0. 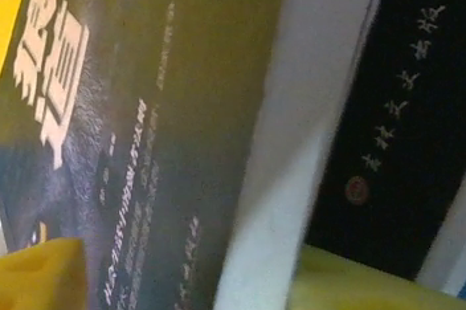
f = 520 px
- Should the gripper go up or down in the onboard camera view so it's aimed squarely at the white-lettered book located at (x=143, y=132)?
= up
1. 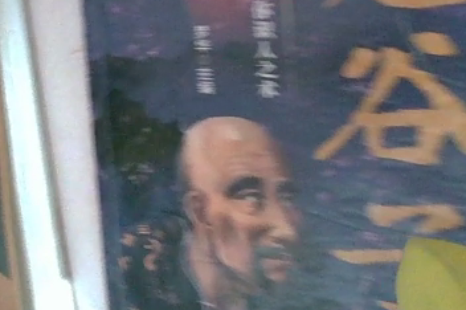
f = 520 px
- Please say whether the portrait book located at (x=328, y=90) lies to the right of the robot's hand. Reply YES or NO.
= YES
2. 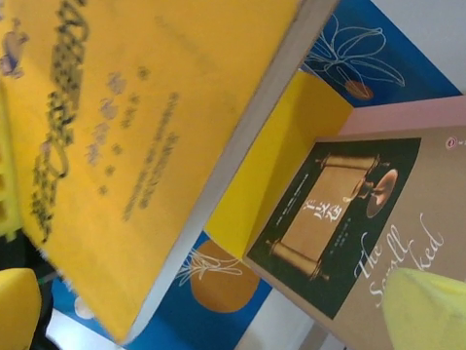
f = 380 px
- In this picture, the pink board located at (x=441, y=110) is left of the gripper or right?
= right
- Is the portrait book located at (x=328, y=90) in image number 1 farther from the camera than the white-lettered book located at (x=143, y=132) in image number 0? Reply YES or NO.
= YES
